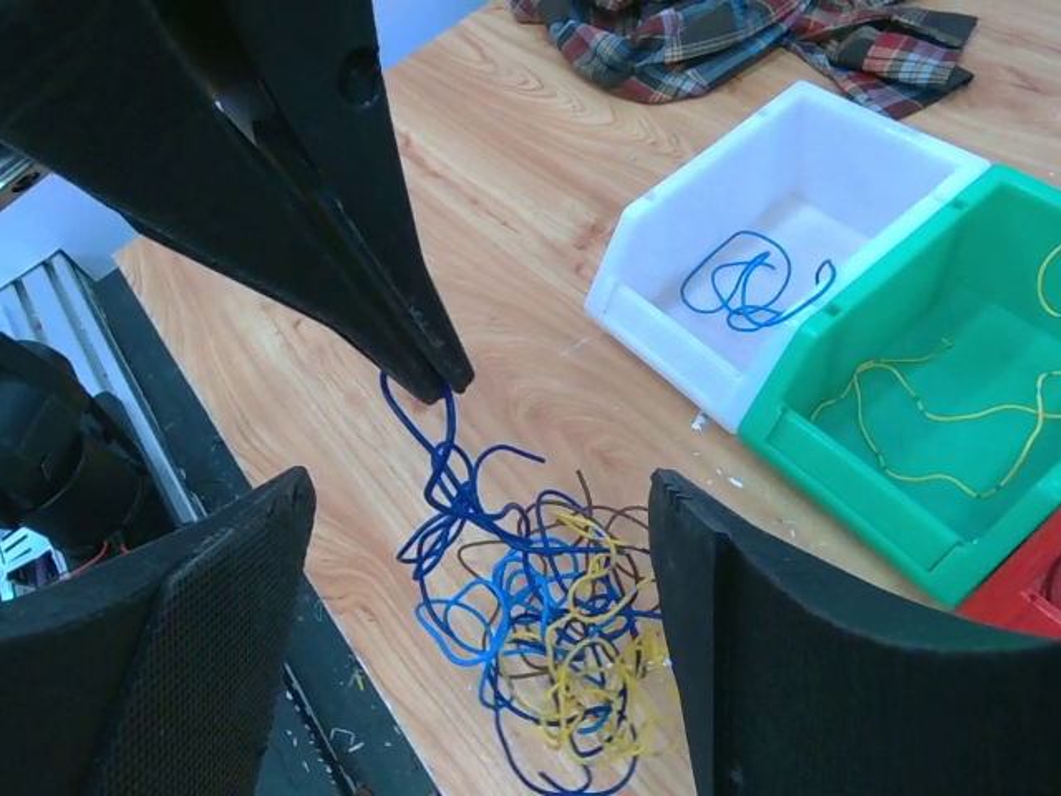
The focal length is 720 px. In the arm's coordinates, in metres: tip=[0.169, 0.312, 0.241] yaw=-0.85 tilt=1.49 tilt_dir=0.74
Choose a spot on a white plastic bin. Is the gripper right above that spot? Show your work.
White plastic bin: pixel (823, 178)
Spot straight below the gripper: (608, 713)
Gap right in the picture ≈ 0.161 m
Gap up in the picture ≈ 0.295 m
Picture right, in the arm's axes = (cos(yaw), sin(yaw)) = (cos(-0.85), sin(-0.85)) = (0.660, -0.751)
Picture up, in the arm's axes = (-sin(yaw), cos(yaw)) = (0.751, 0.660)
Move = gap right × picture right + gap up × picture up = 0.161 × (0.660, -0.751) + 0.295 × (0.751, 0.660) = (0.328, 0.074) m
Goal = tip + move = (0.169, 0.312) + (0.328, 0.074) = (0.497, 0.386) m
Distance to move = √(0.328² + 0.074²) = 0.336 m
Lined up (within 0.02 m)? 0.336 ≥ 0.02, so no
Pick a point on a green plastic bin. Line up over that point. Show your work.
Green plastic bin: pixel (949, 286)
Spot straight below the gripper: (608, 713)
Gap right in the picture ≈ 0.208 m
Gap up in the picture ≈ 0.208 m
Picture right, in the arm's axes = (cos(yaw), sin(yaw)) = (cos(-0.85), sin(-0.85)) = (0.660, -0.751)
Picture up, in the arm's axes = (-sin(yaw), cos(yaw)) = (0.751, 0.660)
Move = gap right × picture right + gap up × picture up = 0.208 × (0.660, -0.751) + 0.208 × (0.751, 0.660) = (0.293, -0.019) m
Goal = tip + move = (0.169, 0.312) + (0.293, -0.019) = (0.462, 0.293) m
Distance to move = √(0.293² + (-0.019)²) = 0.294 m
Lined up before the move (within 0.02 m)? 0.294 ≥ 0.02, so no
